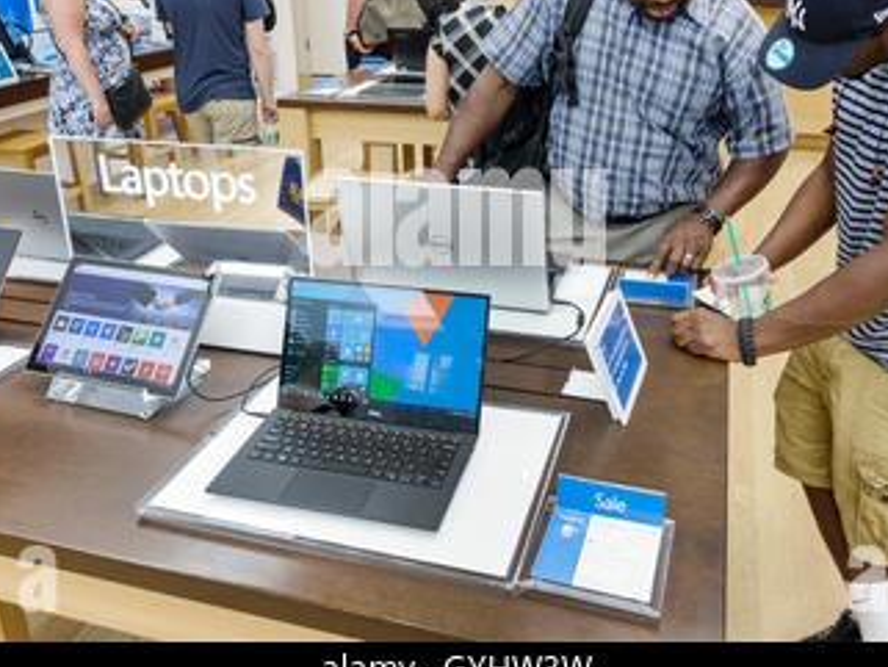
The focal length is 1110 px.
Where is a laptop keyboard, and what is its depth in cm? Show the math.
Location: (355, 449)
Opposite edges: (255, 435), (452, 460)
Size in pixels = √((452 - 255)² + (460 - 435)²) = 199 px
Physical size ≈ 26.8 cm
Distance = focal length · physical size / size in pixels = 1110 · 26.8 / 199 = 149.5 cm
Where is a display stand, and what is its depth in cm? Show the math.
Location: (593, 593)
Opposite edges: (524, 560), (665, 588)
Size in pixels = √((665 - 524)² + (588 - 560)²) = 144 px
Physical size ≈ 16.2 cm
Distance = focal length · physical size / size in pixels = 1110 · 16.2 / 144 = 124.9 cm
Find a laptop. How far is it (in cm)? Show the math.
Location: (369, 405)
Opposite edges: (286, 505), (460, 294)
Size in pixels = √((460 - 286)² + (505 - 294)²) = 273 px
Physical size ≈ 37.5 cm
Distance = focal length · physical size / size in pixels = 1110 · 37.5 / 273 = 152.5 cm
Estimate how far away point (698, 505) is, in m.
1.410
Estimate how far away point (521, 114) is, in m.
2.339
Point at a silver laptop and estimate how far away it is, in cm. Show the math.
Location: (449, 239)
Opposite edges: (341, 214), (554, 272)
Size in pixels = √((554 - 341)² + (272 - 214)²) = 221 px
Physical size ≈ 34.6 cm
Distance = focal length · physical size / size in pixels = 1110 · 34.6 / 221 = 173.8 cm
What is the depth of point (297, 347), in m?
1.571
